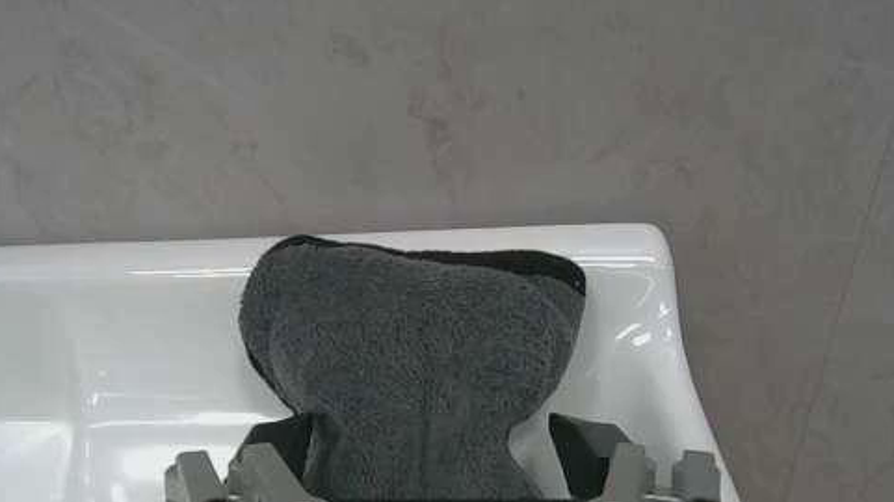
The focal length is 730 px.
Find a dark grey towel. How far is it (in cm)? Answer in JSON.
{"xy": [417, 356], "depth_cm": 20.9}
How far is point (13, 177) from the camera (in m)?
0.27
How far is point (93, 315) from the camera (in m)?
0.27
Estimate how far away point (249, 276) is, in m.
0.24
